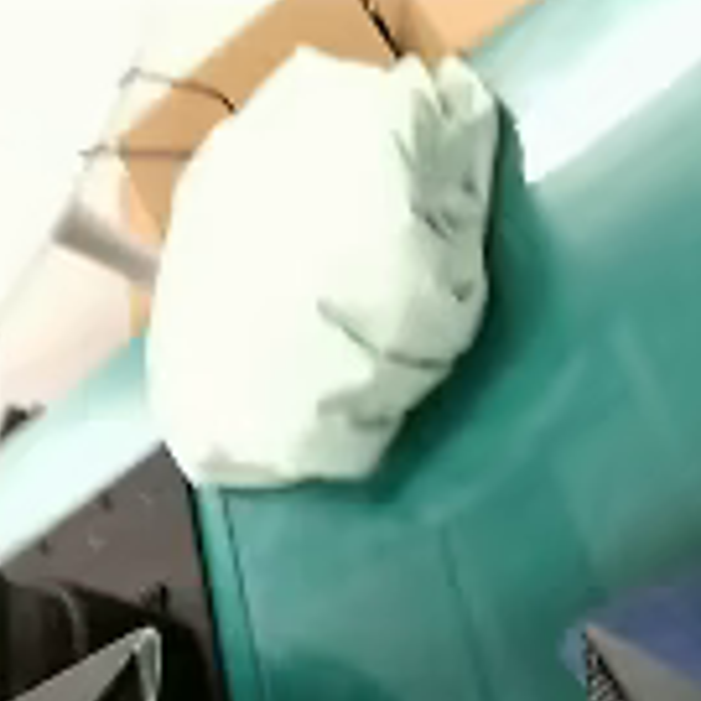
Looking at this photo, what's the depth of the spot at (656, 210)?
43.8cm.
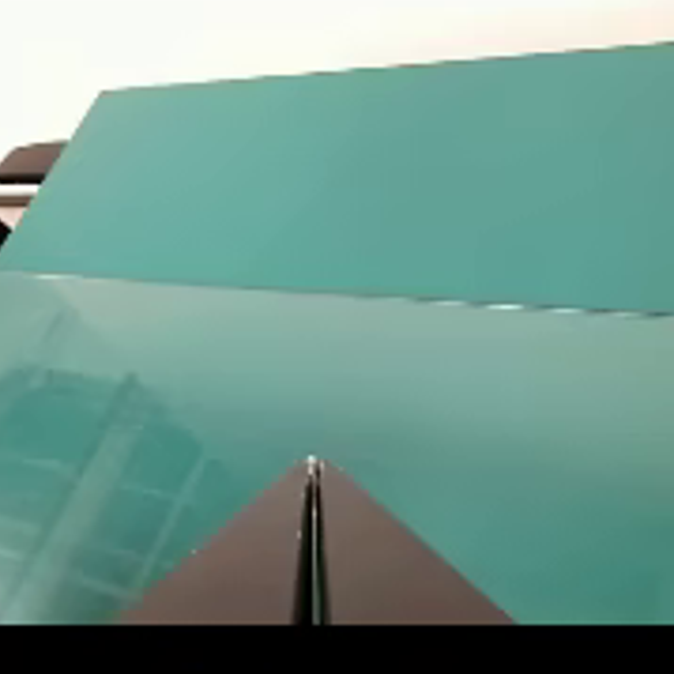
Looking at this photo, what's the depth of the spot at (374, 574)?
11.6cm.
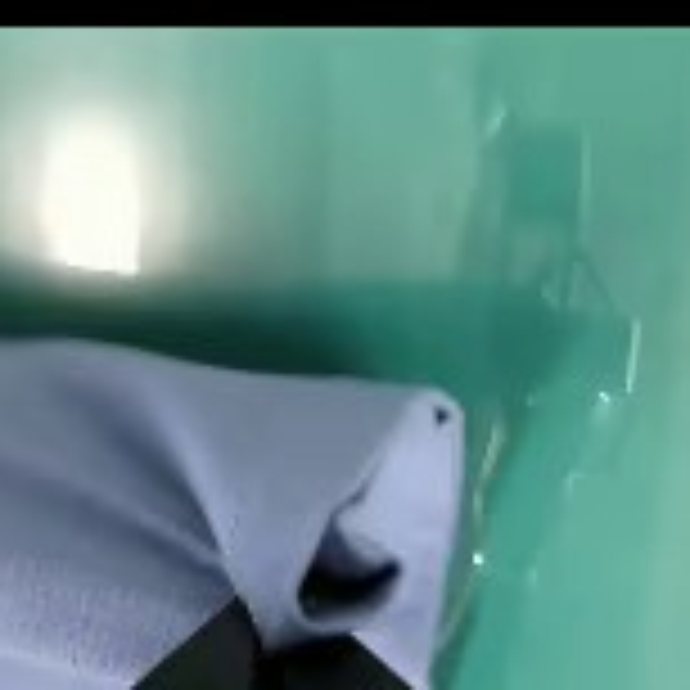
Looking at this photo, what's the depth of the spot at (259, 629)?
14.4cm.
